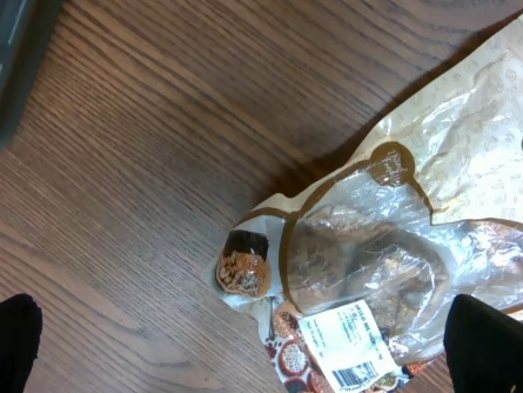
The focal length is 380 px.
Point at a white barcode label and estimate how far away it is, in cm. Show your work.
Pixel: (348, 347)
Endpoints: (317, 362), (378, 332)
Size in the image = sqrt((378 - 317)^2 + (362 - 332)^2) = 68 px
Actual size ≈ 3.8 cm
Distance = focal length * actual size / size in the image = 380 * 3.8 / 68 = 21.2 cm
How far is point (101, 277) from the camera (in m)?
0.266
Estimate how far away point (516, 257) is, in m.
0.184
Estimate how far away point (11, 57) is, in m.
0.201
